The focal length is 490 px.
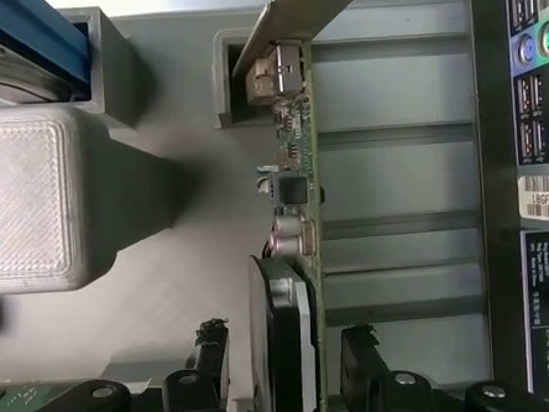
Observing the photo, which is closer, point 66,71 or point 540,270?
point 66,71

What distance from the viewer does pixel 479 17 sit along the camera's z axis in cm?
20.0

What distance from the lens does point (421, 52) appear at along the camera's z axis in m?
0.216

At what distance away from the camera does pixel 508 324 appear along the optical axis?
20.9 centimetres

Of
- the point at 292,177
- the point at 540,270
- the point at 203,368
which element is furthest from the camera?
the point at 540,270

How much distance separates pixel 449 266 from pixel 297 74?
0.428 ft

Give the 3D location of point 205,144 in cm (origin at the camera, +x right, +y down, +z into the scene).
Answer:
(-3.0, -2.7, 21.2)

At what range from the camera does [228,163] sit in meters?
0.212

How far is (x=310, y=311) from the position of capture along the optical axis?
139 millimetres

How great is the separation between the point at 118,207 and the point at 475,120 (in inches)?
6.45

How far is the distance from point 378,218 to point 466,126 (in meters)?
0.056

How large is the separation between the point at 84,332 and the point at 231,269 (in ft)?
0.231

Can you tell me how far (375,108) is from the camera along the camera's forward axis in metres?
0.217

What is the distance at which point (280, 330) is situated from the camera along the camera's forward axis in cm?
13.7

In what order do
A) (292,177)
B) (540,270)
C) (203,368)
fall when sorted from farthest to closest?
(540,270)
(292,177)
(203,368)

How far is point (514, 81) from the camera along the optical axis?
0.201 meters

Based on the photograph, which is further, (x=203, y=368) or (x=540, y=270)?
(x=540, y=270)

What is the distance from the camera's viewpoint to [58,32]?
14.3 cm

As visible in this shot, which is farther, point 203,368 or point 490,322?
point 490,322

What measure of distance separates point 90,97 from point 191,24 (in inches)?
2.40

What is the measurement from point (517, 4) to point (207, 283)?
0.564 feet

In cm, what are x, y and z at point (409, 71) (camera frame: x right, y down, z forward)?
(6.0, -6.0, 21.6)

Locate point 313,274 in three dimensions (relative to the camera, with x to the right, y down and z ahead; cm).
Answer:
(1.1, 1.9, 13.9)
